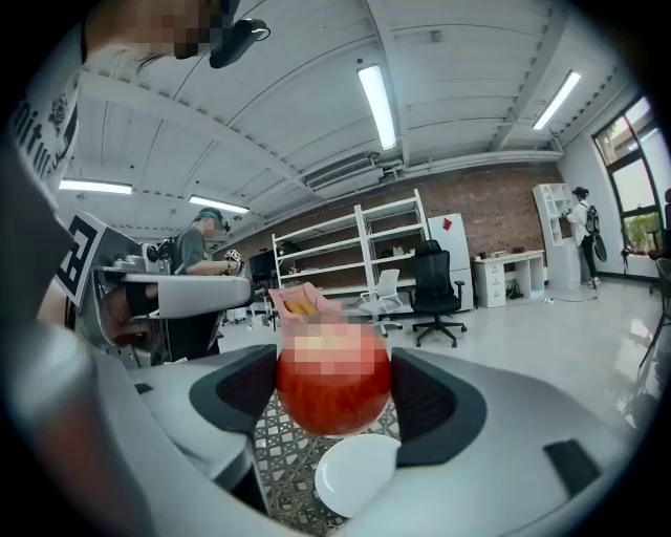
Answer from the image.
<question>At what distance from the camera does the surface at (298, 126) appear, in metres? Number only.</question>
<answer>1.445</answer>
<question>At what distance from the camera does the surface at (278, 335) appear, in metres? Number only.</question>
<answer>2.275</answer>
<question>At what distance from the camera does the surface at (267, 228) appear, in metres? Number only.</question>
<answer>3.730</answer>
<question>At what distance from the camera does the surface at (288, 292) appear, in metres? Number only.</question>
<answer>1.783</answer>
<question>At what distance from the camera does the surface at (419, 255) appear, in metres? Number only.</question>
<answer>1.771</answer>
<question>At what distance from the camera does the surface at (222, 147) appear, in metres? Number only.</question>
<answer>1.394</answer>
